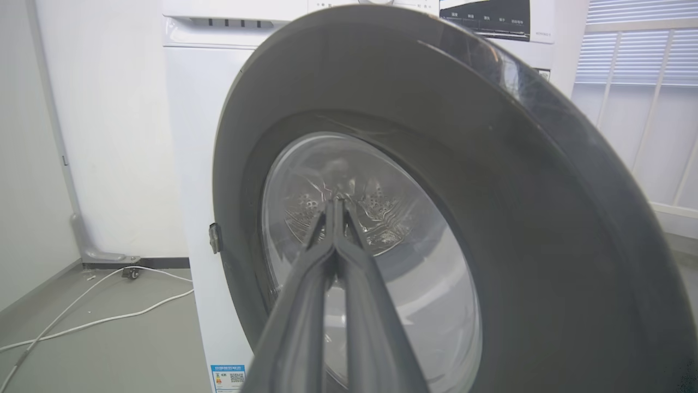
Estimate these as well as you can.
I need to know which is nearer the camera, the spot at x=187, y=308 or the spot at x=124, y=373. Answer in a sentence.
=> Between the spot at x=187, y=308 and the spot at x=124, y=373, the one that comes first in depth is the spot at x=124, y=373.
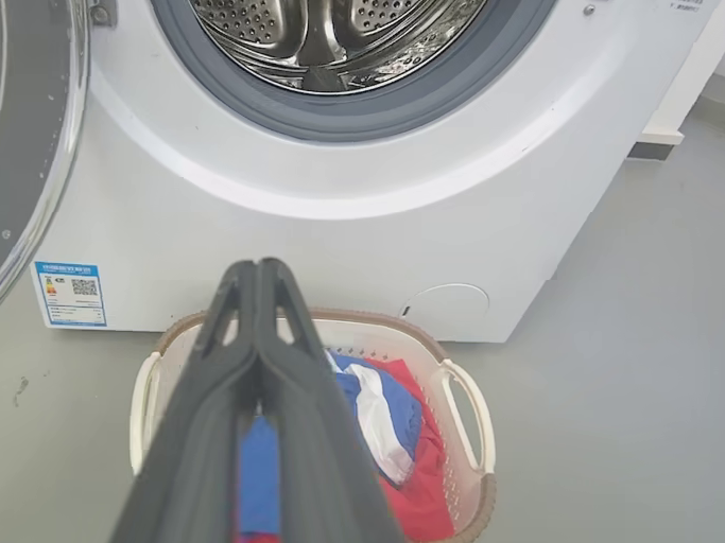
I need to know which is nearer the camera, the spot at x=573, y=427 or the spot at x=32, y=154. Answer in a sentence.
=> Between the spot at x=573, y=427 and the spot at x=32, y=154, the one that comes first in depth is the spot at x=32, y=154.
